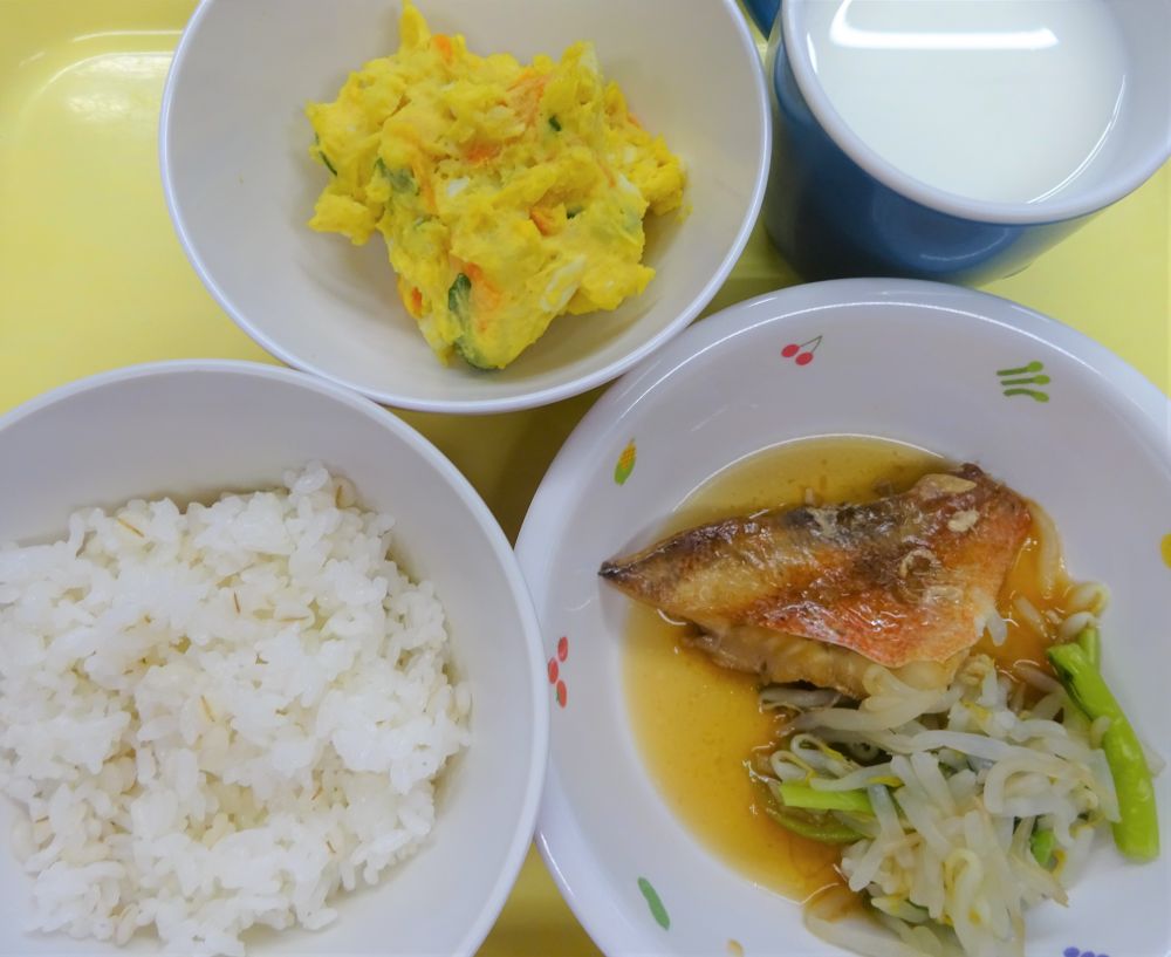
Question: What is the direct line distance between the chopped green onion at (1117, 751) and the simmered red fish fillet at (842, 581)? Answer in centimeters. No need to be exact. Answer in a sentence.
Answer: A straight line from the chopped green onion at (1117, 751) to the simmered red fish fillet at (842, 581) would be 7 cm long.

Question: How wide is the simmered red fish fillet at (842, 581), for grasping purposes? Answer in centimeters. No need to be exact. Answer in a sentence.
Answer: Width-wise, the simmered red fish fillet at (842, 581) comes in at 4 cm.

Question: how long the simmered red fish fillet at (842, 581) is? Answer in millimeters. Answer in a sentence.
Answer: The length of the simmered red fish fillet at (842, 581) is about 88 mm.

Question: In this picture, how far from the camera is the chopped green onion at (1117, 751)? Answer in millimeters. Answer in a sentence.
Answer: From the viewpoint of this photo, the chopped green onion at (1117, 751) is 262 mm away.

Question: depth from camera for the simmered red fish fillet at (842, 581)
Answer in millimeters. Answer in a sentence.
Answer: From where the picture was taken, the simmered red fish fillet at (842, 581) is about 272 mm away.

